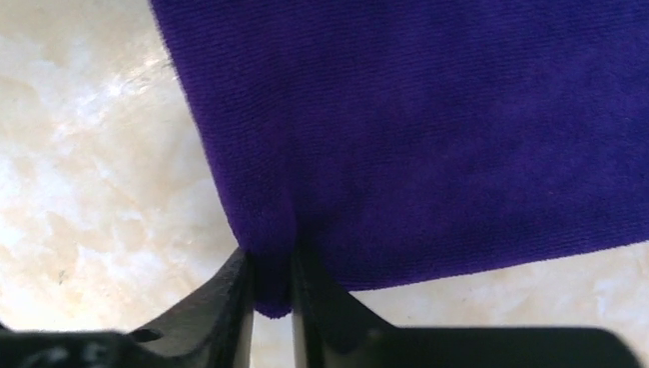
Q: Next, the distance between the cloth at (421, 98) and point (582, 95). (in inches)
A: 2.0 inches
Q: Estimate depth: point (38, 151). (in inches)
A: 5.0 inches
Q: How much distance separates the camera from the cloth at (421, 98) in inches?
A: 5.1 inches
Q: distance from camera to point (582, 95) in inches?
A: 5.4 inches
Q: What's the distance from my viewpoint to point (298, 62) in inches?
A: 4.8 inches
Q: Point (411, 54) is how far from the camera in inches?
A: 4.9 inches
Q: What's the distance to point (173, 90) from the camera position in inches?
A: 5.0 inches
